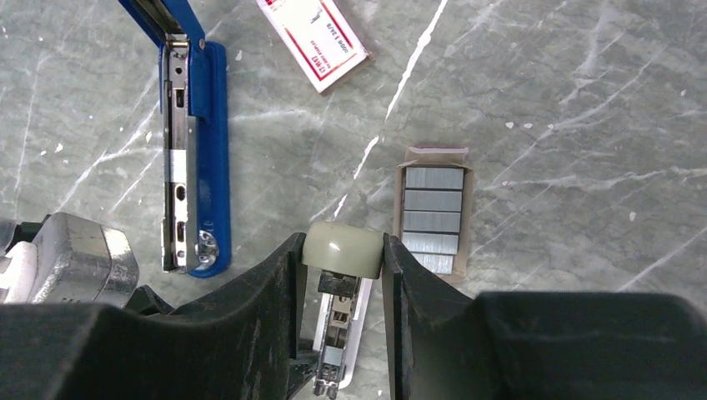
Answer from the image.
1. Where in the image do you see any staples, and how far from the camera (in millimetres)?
(432, 218), 224 mm
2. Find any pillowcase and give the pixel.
I'd need a view that shows the pillowcase, and this one doesn't.
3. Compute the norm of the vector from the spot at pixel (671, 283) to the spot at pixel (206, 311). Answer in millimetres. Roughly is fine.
271 mm
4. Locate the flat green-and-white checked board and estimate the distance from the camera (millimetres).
I can't tell, because I don't see any flat green-and-white checked board.
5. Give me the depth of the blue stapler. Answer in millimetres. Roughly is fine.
229 mm
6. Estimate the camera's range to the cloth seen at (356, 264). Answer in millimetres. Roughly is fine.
I'd need a view that shows the cloth, and this one doesn't.
